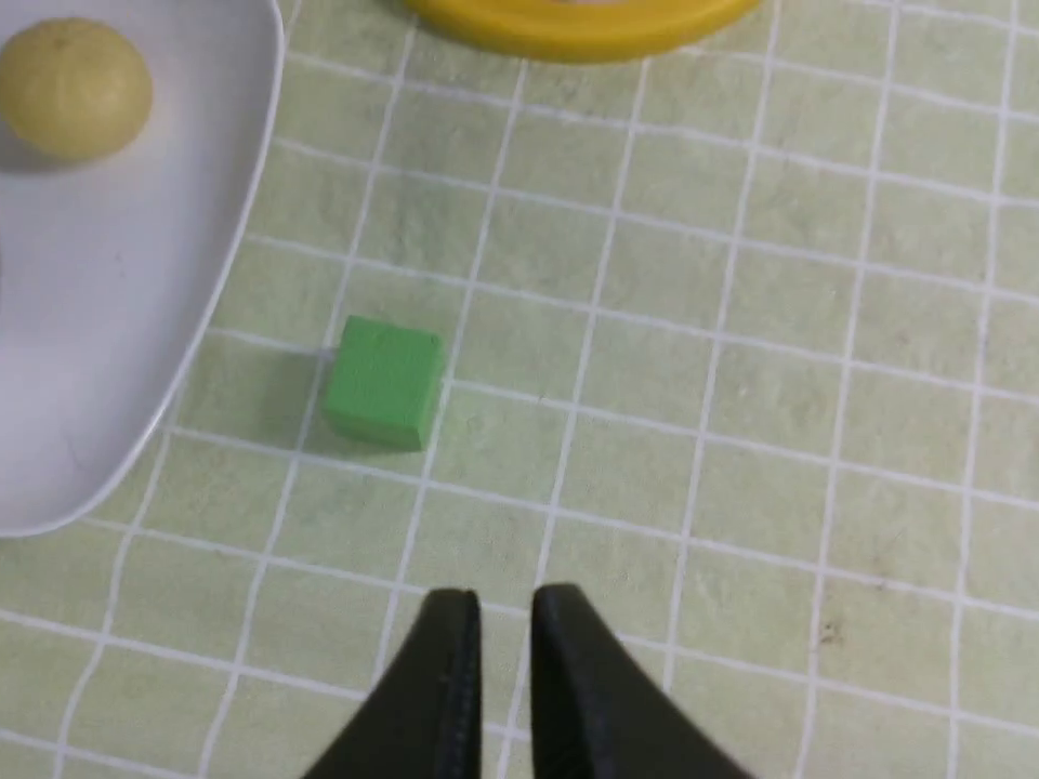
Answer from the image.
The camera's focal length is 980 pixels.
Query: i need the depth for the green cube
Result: 33.0 cm
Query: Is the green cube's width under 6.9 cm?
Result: Yes
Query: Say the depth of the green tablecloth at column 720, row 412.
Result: 36.2 cm
